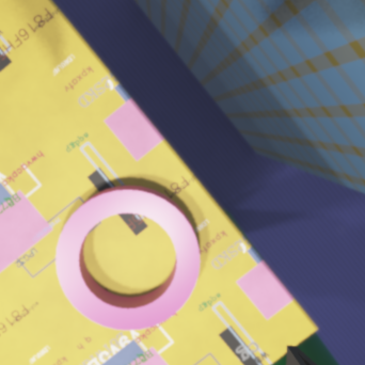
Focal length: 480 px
Q: depth from camera for the spot at pixel column 191, row 74
Options: 1226 millimeters | 2355 millimeters
A: 1226 millimeters
Q: So how far away from us is the spot at pixel column 221, row 45 in this picture?
Options: 699 millimeters | 1093 millimeters
A: 699 millimeters
Q: Is the spot at pixel column 318, row 168 further away from the camera than the spot at pixel column 352, row 22?
Options: No | Yes
A: Yes
Q: Checking: how far is the spot at pixel column 295, row 202 from my camera right now?
Options: 1919 millimeters | 1283 millimeters
A: 1283 millimeters
Q: Checking: how far is the spot at pixel column 221, row 45 from the spot at pixel column 191, row 74?
Options: 90 millimeters | 295 millimeters | 163 millimeters | 535 millimeters
A: 535 millimeters
Q: Depth to the spot at pixel column 4, row 102, please.
Options: 764 millimeters | 373 millimeters | 182 millimeters
A: 373 millimeters
